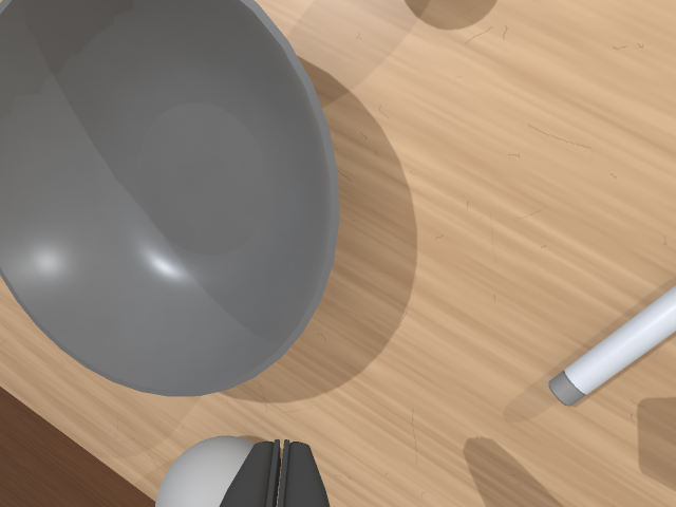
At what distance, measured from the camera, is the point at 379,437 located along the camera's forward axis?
0.833 ft

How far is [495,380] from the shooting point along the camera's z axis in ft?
0.741

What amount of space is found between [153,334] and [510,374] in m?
0.178

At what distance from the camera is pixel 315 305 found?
182mm

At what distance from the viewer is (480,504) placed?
24.5 centimetres

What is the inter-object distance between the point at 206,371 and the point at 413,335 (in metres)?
0.100

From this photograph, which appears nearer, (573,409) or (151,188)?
(573,409)

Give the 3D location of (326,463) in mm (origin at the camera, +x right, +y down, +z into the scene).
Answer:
(-6, 119, 269)

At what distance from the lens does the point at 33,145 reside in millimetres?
236

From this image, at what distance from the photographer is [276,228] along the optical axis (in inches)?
9.28

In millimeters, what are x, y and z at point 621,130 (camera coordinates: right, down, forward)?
(111, -48, 185)

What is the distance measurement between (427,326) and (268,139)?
118 mm

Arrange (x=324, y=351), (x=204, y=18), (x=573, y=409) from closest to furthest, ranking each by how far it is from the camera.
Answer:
(x=204, y=18) → (x=573, y=409) → (x=324, y=351)

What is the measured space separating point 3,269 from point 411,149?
20.5cm

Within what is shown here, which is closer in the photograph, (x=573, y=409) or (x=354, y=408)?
(x=573, y=409)

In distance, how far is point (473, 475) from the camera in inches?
9.52

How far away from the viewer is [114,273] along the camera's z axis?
0.256 metres
